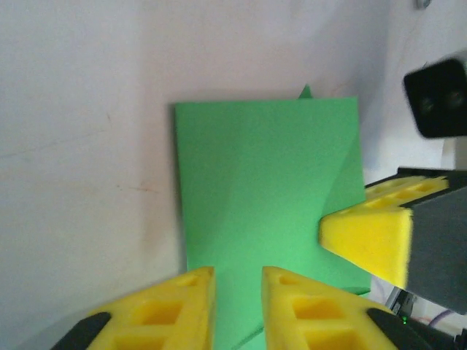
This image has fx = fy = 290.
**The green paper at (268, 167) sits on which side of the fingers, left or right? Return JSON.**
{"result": "right"}

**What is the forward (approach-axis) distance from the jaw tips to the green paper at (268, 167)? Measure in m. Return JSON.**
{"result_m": 0.037}

